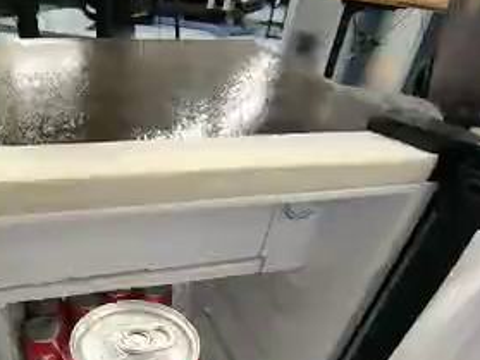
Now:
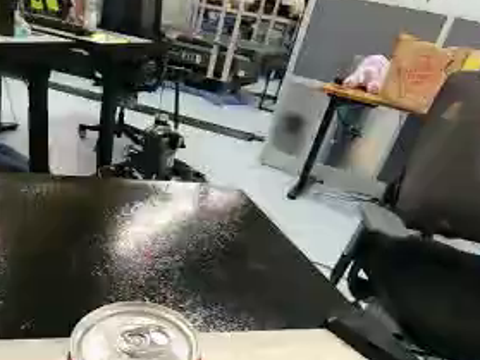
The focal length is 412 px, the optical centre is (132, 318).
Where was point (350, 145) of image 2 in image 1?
[368, 58]
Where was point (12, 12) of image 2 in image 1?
out of view
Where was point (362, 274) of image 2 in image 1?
hidden
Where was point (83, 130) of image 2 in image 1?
hidden
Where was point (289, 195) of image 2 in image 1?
hidden
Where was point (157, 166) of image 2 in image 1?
hidden
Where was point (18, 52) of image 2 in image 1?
out of view
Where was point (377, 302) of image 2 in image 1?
hidden
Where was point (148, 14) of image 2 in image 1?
out of view
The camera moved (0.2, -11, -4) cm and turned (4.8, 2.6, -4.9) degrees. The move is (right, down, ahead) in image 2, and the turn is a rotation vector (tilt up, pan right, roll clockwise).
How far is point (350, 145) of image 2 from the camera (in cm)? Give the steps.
Match in image 1: (368, 58)
Lens distortion: small
Without the rotation = (368, 58) rotated by (-4.8, -2.6, 4.9) degrees = (352, 128)
Shift in y = 128 − 145 = -17 px
Pixels from centre = 128 − 318 = -190 px
Depth = (focal length × move down − pixels from centre × move ahead) / shift = (412 × (-11) − (-190) × (-4)) / (-17) = (-4532 − 760) / (-17) = -5292 / (-17) = 311.3 cm
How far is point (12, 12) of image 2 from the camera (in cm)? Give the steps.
Match in image 1: out of view, so can't triangulate
Depth ≈ 167.4 cm
